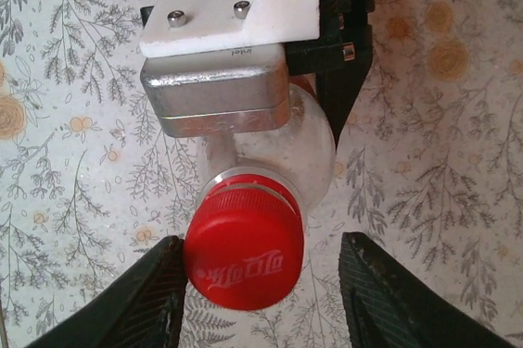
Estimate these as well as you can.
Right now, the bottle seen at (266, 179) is 0.7 in from the gripper tips.
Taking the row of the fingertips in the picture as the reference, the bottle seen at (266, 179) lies above it.
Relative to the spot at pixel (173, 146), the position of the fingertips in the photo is lower.
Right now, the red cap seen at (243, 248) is 0.5 in from the gripper tips.
